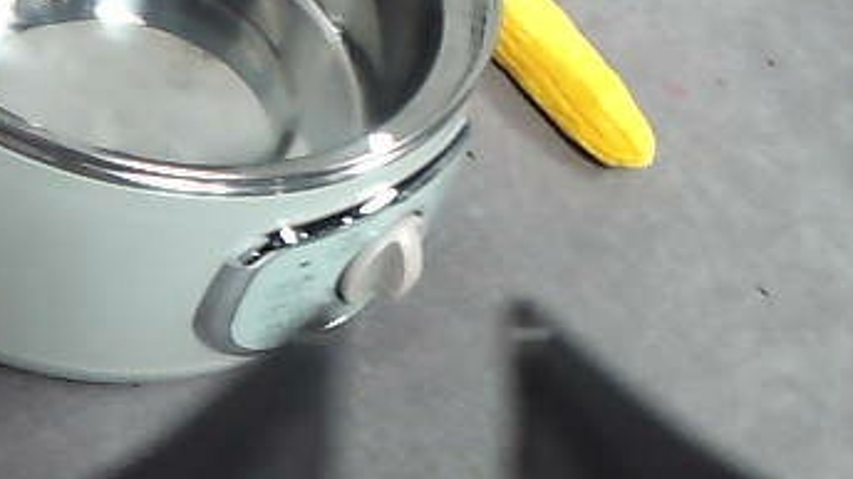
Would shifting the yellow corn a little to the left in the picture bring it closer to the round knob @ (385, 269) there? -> yes
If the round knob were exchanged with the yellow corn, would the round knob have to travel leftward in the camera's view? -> no
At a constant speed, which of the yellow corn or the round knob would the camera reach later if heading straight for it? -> the yellow corn
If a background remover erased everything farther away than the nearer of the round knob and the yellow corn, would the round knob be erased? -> no
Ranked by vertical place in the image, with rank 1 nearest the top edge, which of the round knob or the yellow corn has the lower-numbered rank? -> the yellow corn
